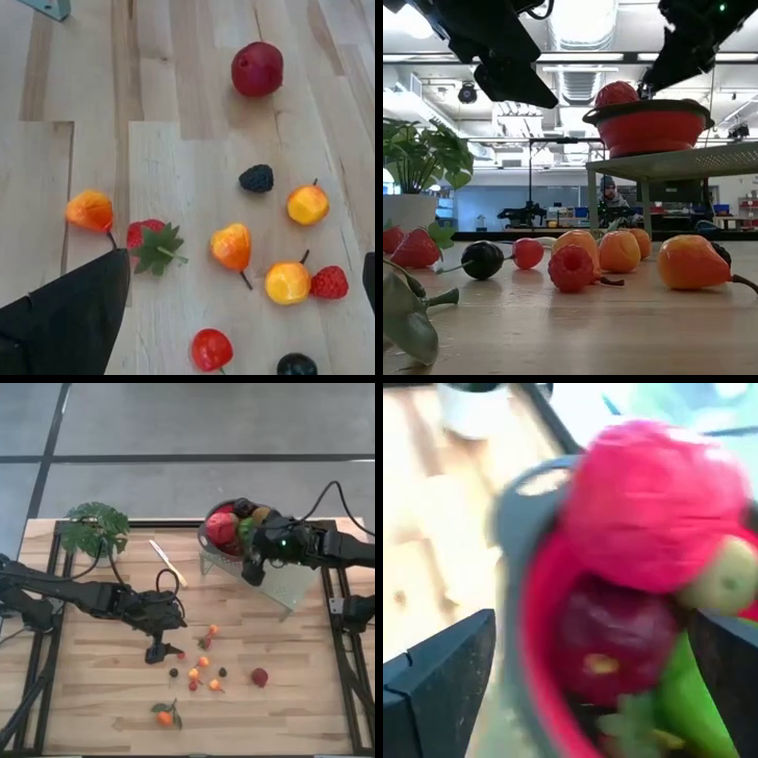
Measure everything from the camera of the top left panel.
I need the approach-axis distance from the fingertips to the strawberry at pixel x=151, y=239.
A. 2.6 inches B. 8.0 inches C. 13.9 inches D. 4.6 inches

D.

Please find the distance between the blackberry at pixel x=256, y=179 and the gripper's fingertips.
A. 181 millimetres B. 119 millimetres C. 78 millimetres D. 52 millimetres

A.

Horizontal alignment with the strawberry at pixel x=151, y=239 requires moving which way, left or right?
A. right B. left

B.

